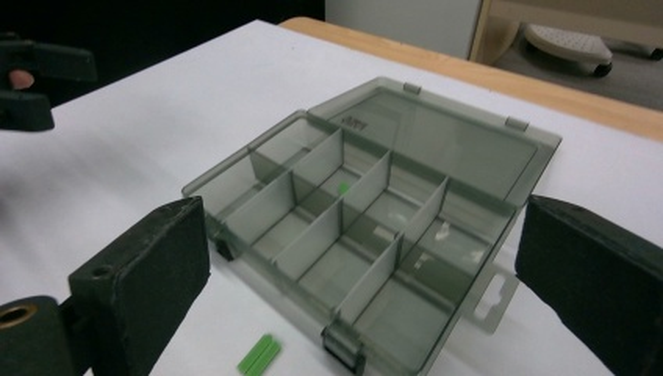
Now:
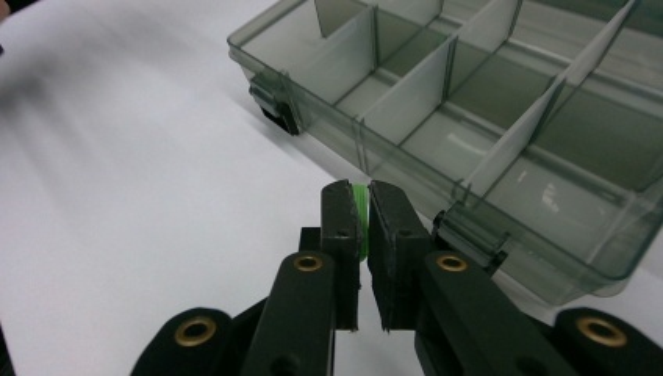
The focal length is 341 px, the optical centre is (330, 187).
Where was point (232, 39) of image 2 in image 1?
[185, 190]
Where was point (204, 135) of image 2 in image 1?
hidden
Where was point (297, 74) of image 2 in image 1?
[233, 220]
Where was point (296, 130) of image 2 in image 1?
[231, 257]
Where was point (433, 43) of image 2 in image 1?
[328, 201]
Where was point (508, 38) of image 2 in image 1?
[387, 187]
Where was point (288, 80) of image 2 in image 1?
[225, 228]
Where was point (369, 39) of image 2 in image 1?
[288, 190]
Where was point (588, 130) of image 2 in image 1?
[423, 265]
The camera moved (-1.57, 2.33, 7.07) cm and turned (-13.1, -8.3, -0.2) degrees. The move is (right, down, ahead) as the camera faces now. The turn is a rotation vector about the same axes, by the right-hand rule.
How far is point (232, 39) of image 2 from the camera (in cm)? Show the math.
Same point in image 1: (185, 190)
Lens distortion: small
With the camera's turn undone = (185, 190) rotated by (13.1, 8.3, 0.2) degrees = (238, 112)
Parallax in y = 112 - 39 = 73 px
Pixels from centre = 112 - 187 = -75 px
Depth = (focal length · move down - pixels from centre · move ahead) / parallax = (341 · 2.33 - (-75) · 7.07) / 73 = (794.53 - (-530.25)) / 73 = 1324.78 / 73 = 18.1 cm
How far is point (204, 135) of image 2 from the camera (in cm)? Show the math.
Same point in image 1: hidden, so can't triangulate
Depth ≈ 20.5 cm
